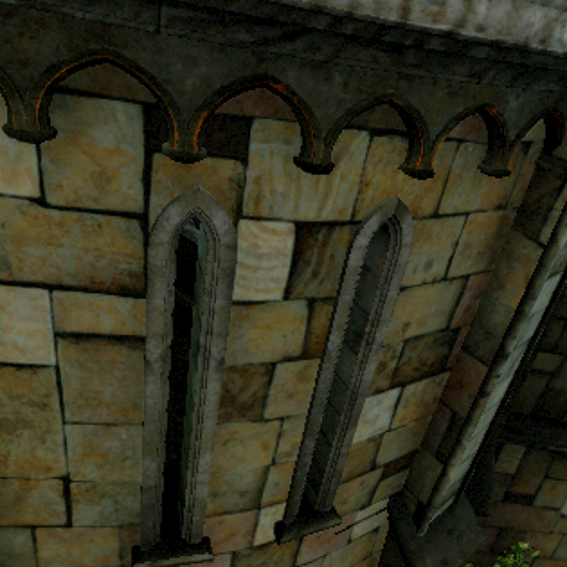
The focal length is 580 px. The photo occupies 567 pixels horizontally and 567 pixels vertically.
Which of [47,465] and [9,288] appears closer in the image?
[9,288]

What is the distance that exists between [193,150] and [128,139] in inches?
10.6

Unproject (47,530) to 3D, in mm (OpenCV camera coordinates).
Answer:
(-1480, 1575, 3628)

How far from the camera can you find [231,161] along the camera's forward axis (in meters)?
2.62

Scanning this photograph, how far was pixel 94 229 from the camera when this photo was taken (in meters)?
2.67

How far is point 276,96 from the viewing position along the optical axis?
2532mm

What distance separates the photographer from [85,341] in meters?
2.96

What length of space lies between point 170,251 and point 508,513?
19.9 feet

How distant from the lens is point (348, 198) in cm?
290

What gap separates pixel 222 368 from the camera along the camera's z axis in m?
3.14

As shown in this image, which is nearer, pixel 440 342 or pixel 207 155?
pixel 207 155

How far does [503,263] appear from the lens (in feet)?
12.5

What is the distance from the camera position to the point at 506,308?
3.85m

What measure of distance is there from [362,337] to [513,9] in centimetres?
184

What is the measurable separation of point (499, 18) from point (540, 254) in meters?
1.69

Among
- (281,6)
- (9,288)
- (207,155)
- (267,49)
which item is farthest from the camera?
(9,288)

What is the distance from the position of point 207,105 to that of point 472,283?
2237 millimetres

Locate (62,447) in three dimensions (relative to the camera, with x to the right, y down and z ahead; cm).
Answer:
(-124, 94, 329)

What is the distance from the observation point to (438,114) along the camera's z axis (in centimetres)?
277

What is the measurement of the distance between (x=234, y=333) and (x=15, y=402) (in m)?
1.20

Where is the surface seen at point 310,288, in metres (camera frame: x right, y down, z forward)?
(0.16, 0.04, 3.10)

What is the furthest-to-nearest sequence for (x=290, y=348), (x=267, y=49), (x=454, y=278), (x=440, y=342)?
(x=440, y=342), (x=454, y=278), (x=290, y=348), (x=267, y=49)

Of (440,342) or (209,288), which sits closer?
(209,288)
